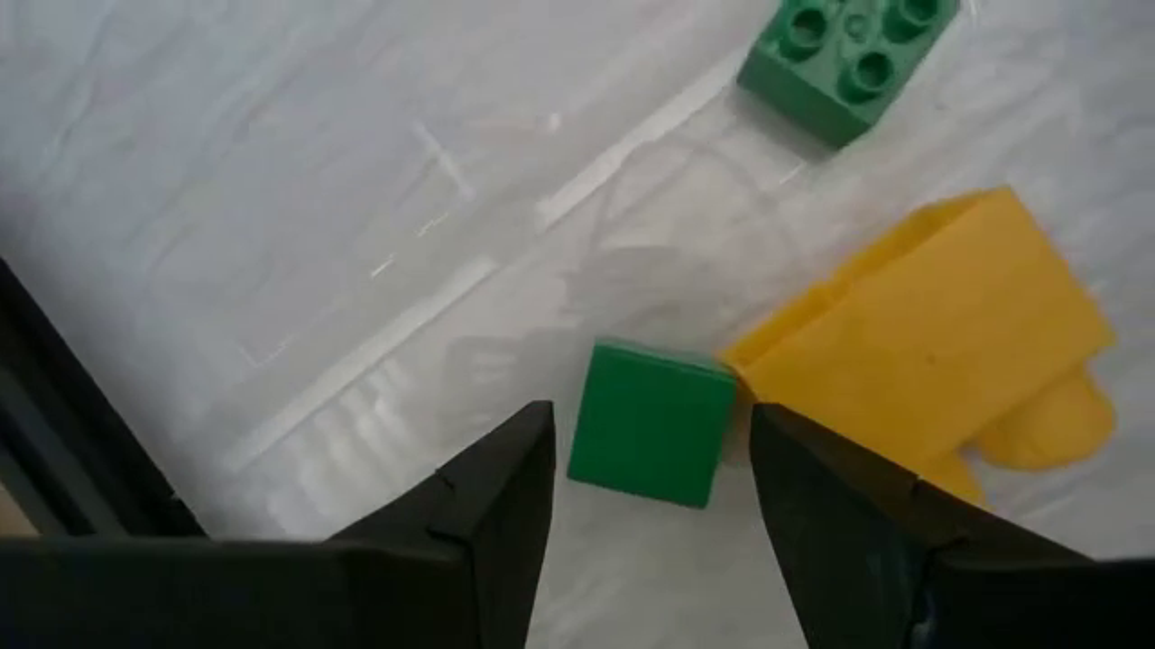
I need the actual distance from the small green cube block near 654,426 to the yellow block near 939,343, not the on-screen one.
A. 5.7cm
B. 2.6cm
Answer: A
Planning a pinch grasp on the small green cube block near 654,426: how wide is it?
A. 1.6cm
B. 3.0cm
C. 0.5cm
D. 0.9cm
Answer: B
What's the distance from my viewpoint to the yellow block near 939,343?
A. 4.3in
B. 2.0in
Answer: A
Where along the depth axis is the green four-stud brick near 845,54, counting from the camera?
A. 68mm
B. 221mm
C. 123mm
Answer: C
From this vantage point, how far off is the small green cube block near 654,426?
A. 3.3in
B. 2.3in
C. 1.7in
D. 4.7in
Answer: D
